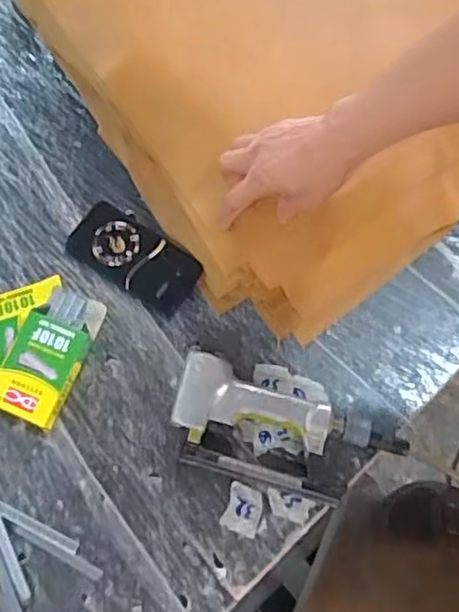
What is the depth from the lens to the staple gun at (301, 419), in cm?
69.3
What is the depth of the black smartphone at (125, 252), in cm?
79.5
